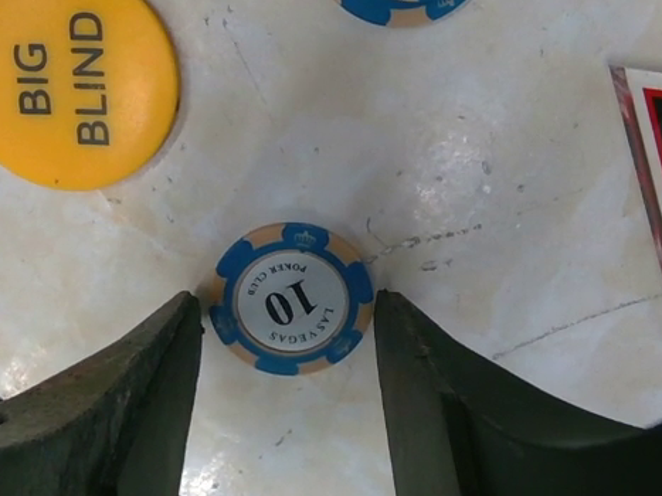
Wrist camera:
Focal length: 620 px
(1) Work out how far the spot at pixel (525, 357) is from the camera's viewpoint. (Unit: centimeters)
Solution: around 16.1 centimetres
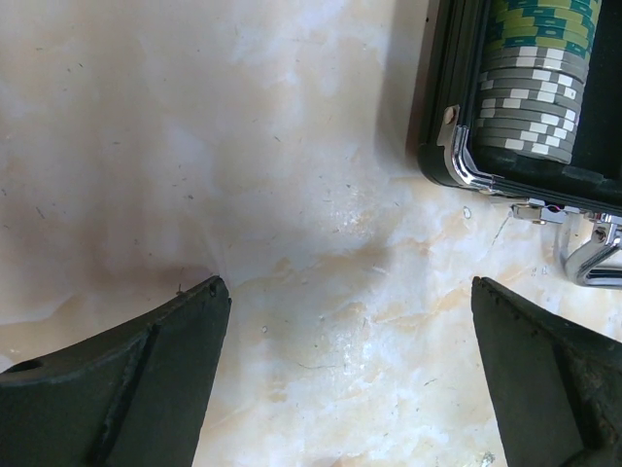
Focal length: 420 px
(2) Work out how far the spot at pixel (99, 370) is from the camera's viewpoint. (Unit: centimeters)
Solution: around 7.7 centimetres
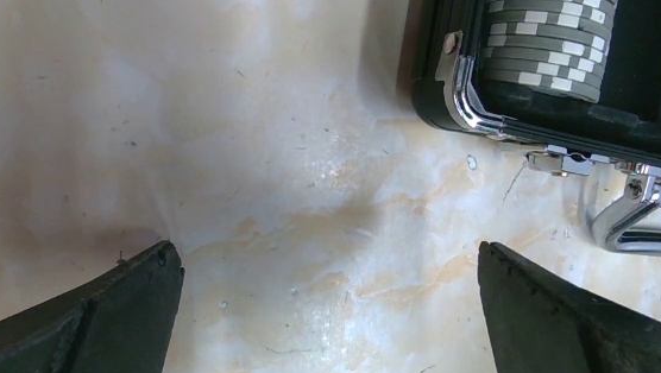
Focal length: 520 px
(3) Work out how far the spot at pixel (428, 238) is from the camera's viewpoint. (Unit: centimeters)
Solution: around 18.8 centimetres
